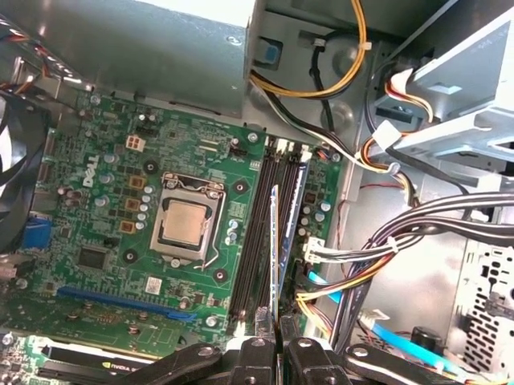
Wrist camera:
Determine the vector, in cm, from the camera's origin to the processor socket, with components along x right, y down, z forward.
=> (-5.2, 0.5, 26.0)
In cm, what is the displacement from the camera's optical center to the black fan? Use the axes x right, y down, z forward.
=> (-14.1, -4.5, 19.2)
